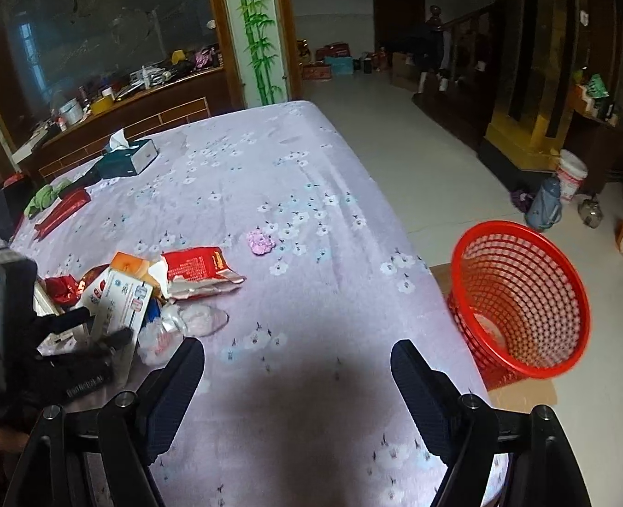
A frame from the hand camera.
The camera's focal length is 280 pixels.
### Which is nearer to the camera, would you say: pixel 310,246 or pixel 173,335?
pixel 173,335

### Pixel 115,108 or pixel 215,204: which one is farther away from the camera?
pixel 115,108

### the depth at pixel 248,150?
0.533 meters

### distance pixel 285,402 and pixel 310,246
0.185 meters

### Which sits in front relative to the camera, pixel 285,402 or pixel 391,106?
pixel 285,402

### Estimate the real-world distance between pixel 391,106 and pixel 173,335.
3.080 meters

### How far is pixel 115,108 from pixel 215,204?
0.931 meters

